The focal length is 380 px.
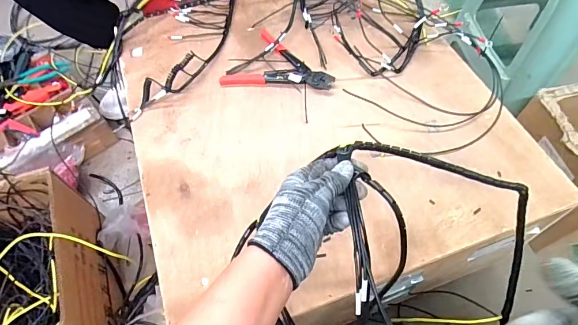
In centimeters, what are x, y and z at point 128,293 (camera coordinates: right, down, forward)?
(-32.7, 26.6, 77.3)

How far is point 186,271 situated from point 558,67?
2.679 ft

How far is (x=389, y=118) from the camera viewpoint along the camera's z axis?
626 millimetres

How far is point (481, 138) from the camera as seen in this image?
60.6cm

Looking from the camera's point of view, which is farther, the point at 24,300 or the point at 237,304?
the point at 24,300

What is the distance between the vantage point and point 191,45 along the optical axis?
0.746 m

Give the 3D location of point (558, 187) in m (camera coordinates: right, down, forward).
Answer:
(0.390, 0.036, 0.551)

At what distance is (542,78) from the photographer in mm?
809

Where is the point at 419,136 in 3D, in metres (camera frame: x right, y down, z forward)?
(0.209, -0.042, 0.607)

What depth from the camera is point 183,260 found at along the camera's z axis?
51.9cm

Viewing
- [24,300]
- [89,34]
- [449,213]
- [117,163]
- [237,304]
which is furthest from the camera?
[117,163]

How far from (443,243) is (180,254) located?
363 millimetres

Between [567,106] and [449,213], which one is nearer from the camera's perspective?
[449,213]

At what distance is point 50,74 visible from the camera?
0.995 metres

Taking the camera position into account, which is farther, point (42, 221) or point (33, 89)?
point (33, 89)

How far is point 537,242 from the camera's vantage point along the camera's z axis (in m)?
0.787

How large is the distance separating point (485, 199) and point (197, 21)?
622 millimetres

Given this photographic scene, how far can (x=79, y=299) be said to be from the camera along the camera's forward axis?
598 millimetres

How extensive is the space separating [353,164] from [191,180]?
0.292 m

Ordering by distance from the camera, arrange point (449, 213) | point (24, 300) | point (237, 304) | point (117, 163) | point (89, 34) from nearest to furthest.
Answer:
point (237, 304), point (449, 213), point (24, 300), point (89, 34), point (117, 163)

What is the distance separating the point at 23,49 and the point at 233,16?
674 millimetres

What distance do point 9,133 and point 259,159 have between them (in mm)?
698

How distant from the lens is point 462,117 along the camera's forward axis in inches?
24.83
